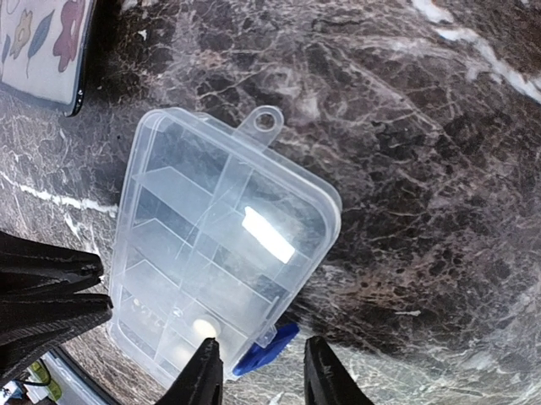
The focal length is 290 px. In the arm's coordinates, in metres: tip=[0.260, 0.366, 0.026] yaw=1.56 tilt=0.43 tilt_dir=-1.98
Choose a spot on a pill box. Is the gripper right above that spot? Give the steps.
Pill box: pixel (221, 229)
Going straight down, the gripper lands at: (270, 338)
Offset right in the image ≈ -0.020 m
Offset up in the image ≈ 0.039 m
Image right, in the arm's axes = (cos(yaw), sin(yaw)) = (cos(1.56), sin(1.56)) = (0.011, 1.000)
Image up, in the arm's axes = (-sin(yaw), cos(yaw)) = (-1.000, 0.011)
Move = offset right × image right + offset up × image up = -0.020 × (0.011, 1.000) + 0.039 × (-1.000, 0.011) = (-0.039, -0.020) m
Goal = tip + move = (0.260, 0.366) + (-0.039, -0.020) = (0.221, 0.346) m
Length of the move = √((-0.039)² + (-0.020)²) = 0.044 m
Lined up (within 0.02 m)? 0.044 ≥ 0.02, so no
